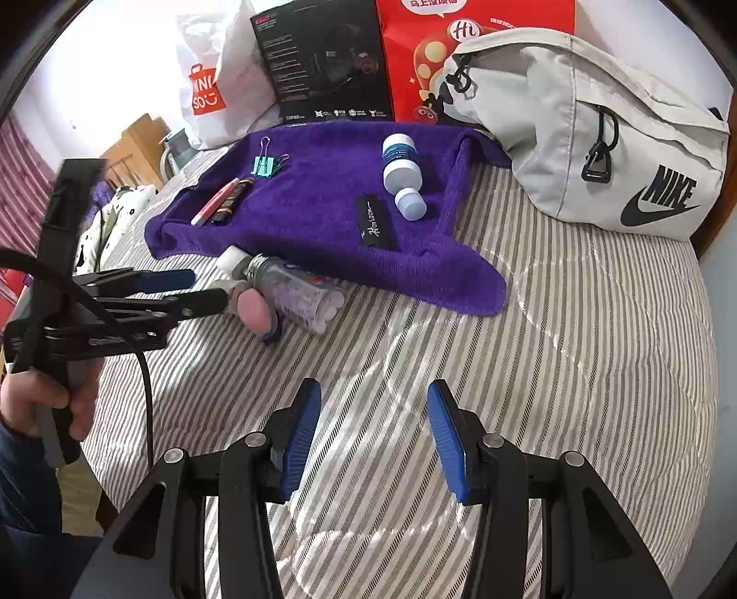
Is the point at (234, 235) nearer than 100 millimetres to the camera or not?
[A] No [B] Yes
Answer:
[A]
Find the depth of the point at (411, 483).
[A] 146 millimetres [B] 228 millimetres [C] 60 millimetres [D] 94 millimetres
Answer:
[A]
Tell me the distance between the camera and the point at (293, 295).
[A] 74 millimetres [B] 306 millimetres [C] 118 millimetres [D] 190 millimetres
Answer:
[D]
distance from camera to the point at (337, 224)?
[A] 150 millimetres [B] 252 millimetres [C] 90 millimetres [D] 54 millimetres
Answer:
[B]
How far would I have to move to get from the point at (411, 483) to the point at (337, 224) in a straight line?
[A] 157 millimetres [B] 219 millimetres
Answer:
[B]
